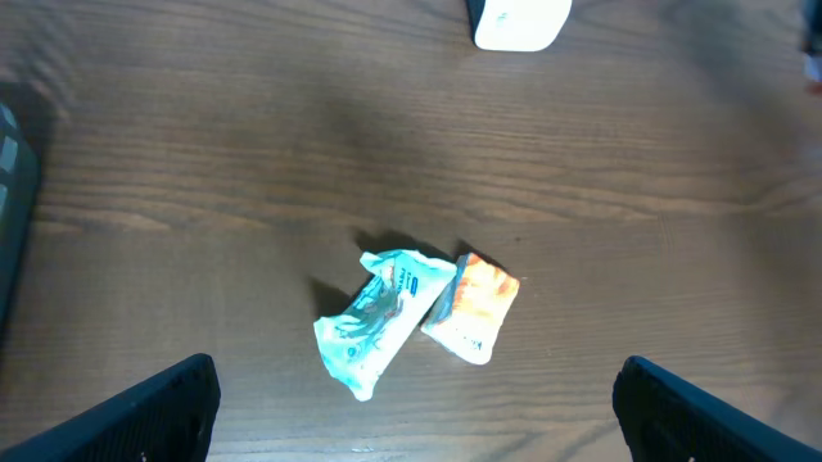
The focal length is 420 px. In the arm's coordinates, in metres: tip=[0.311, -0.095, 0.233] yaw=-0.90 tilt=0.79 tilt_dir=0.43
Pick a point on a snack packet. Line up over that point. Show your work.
Snack packet: pixel (361, 335)
Spot straight below the gripper: (342, 366)
Error right in the picture ~ 0.013 m
Error up in the picture ~ 0.021 m
Picture right, in the arm's axes = (cos(yaw), sin(yaw)) = (cos(-0.90), sin(-0.90)) = (0.622, -0.783)
Picture up, in the arm's axes = (-sin(yaw), cos(yaw)) = (0.783, 0.622)
Move = error right * picture right + error up * picture up = 0.013 * (0.622, -0.783) + 0.021 * (0.783, 0.622) = (0.025, 0.003) m
Goal = tip + move = (0.311, -0.095) + (0.025, 0.003) = (0.336, -0.092) m
Distance to move = sqrt(0.025**2 + 0.003**2) = 0.025 m
Lined up to begin with (within 0.02 m)? 0.025 >= 0.02, so no
